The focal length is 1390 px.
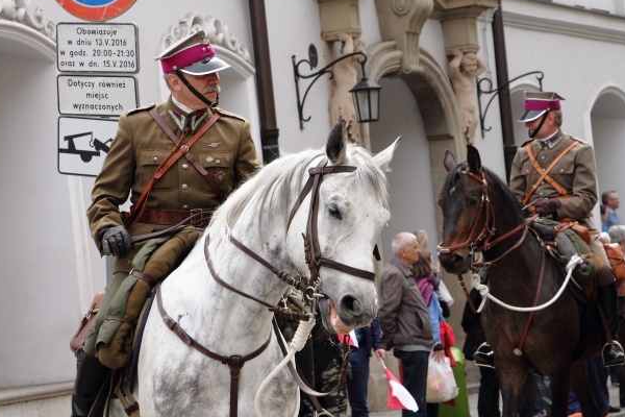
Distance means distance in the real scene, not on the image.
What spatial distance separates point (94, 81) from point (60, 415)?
4.39 meters

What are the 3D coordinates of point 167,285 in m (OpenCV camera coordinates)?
(-0.63, 0.33, 6.01)

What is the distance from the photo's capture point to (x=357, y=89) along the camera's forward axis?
572 inches

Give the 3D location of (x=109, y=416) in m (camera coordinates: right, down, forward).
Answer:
(-0.94, 0.96, 6.41)

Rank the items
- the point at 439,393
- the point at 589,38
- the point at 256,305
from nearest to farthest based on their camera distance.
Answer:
the point at 256,305, the point at 439,393, the point at 589,38

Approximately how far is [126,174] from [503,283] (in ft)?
14.8

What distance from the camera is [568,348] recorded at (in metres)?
10.3

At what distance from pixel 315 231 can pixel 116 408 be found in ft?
5.33

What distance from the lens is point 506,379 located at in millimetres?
10090

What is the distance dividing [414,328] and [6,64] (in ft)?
13.6

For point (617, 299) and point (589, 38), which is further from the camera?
point (589, 38)

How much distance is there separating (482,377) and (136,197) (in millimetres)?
7339

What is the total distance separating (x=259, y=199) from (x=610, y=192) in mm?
15398

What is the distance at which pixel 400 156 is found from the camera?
1893cm

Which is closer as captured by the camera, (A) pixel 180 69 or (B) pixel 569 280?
(A) pixel 180 69

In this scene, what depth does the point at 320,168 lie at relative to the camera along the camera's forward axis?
5.42 meters

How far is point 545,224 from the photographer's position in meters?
10.8

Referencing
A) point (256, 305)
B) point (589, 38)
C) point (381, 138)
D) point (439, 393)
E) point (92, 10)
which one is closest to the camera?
point (256, 305)

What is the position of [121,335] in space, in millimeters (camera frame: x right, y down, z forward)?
(-823, 545, 5970)

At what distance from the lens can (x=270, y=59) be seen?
47.9 ft

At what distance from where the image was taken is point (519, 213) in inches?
404

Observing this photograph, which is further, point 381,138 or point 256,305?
point 381,138

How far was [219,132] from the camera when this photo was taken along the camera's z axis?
21.0ft
